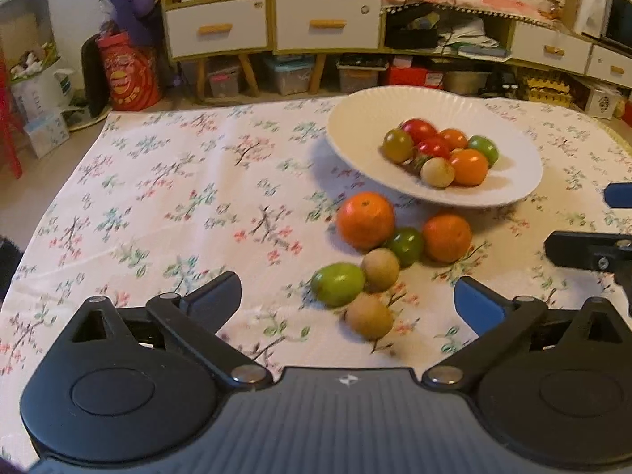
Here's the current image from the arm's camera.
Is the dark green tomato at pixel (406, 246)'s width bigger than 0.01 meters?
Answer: yep
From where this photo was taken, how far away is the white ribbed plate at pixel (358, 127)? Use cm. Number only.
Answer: 32.5
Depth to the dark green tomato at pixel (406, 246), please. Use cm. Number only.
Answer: 22.8
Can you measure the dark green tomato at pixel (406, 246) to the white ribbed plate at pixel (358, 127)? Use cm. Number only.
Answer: 14.6
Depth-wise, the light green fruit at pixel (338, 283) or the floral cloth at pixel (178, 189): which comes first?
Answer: light green fruit
